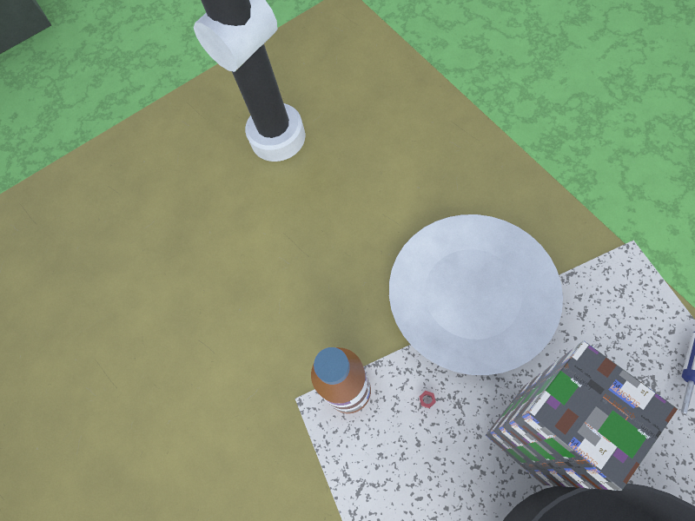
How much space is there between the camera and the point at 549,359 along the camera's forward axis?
22.15 inches

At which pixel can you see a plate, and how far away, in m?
(475, 294), 0.596 m

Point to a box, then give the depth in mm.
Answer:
(582, 423), 344 mm

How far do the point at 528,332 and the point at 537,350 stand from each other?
0.073ft

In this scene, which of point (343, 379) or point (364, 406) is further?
point (364, 406)

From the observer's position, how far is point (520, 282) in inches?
23.44

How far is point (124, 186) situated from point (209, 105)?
17.1 centimetres

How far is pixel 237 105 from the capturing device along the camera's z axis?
2.464ft

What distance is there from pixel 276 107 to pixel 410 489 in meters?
0.466

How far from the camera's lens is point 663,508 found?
0.443 meters

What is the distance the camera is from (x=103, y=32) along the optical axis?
1.887 m

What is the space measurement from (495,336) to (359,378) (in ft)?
0.623

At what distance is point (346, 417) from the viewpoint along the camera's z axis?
22.12 inches

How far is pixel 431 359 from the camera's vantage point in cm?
56.2

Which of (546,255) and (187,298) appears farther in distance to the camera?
(187,298)

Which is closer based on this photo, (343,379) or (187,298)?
(343,379)

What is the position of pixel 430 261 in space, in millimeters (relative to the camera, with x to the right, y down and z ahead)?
(100, 2, 615)

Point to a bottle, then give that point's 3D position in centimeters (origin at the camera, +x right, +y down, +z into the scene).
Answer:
[340, 379], at (-0.6, 10.2, 43.7)

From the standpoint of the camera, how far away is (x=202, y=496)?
0.548 meters

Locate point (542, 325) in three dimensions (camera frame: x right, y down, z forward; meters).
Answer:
(0.216, 0.072, 0.566)
